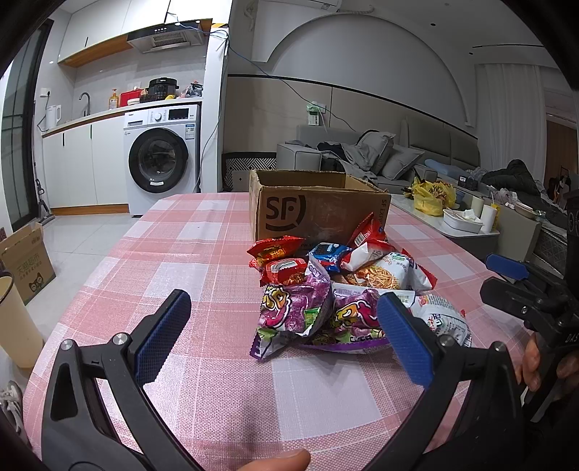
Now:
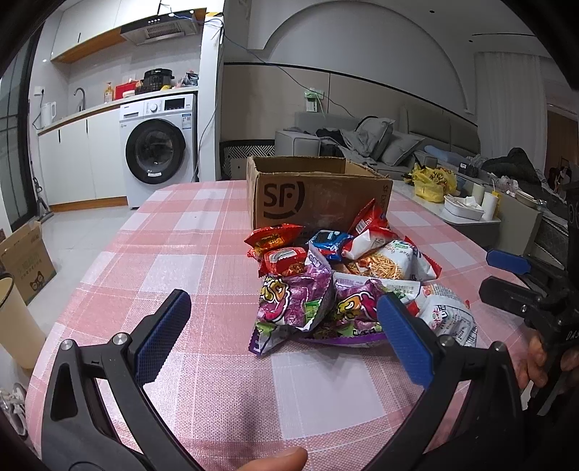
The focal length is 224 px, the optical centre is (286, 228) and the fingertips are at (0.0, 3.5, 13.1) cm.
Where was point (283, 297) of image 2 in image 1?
[284, 305]
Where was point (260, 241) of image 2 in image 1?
[262, 252]
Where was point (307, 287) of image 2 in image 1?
[307, 295]
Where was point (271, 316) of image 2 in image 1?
[272, 323]
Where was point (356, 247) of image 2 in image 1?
[354, 259]
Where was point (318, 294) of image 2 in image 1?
[317, 302]
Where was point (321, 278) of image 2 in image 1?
[320, 287]
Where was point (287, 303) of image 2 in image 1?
[288, 310]
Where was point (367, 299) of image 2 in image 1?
[364, 307]
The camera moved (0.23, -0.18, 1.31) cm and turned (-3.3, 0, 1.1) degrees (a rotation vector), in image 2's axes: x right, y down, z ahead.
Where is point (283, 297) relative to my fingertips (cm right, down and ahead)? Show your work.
In image 1: (284, 305)
Lens distortion: small
Without the rotation = (284, 305) rotated by (3.3, 0, -1.1) degrees = (285, 291)
Shift in y = 291 - 297 = -6 px, too small to triangulate
Estimated depth ≈ 22.0 cm
Right of the camera ≈ -0.2 cm
Down from the camera ≈ 7.0 cm
Offset = (right, down, depth) - fingertips = (-0.2, 7.0, 22.0) - (0.0, 3.5, 13.1) = (-0.2, 3.5, 8.9) cm
Between the fingers? no
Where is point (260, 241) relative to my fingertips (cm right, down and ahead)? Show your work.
In image 1: (262, 252)
Lens distortion: small
Without the rotation = (262, 252) rotated by (3.3, 0, -1.1) degrees = (262, 239)
Shift in x = 262 - 260 = 2 px, too small to triangulate
Estimated depth ≈ 31.8 cm
Right of the camera = (x - centre x) * depth / focal length = (260 - 286) * 31.8 / 224 = -3.7 cm
Down from the camera = (y - centre y) * depth / focal length = (241 - 228) * 31.8 / 224 = 1.8 cm
Offset = (right, down, depth) - fingertips = (-3.7, 1.8, 31.8) - (0.0, 3.5, 13.1) = (-3.7, -1.7, 18.7) cm
Between the fingers? no
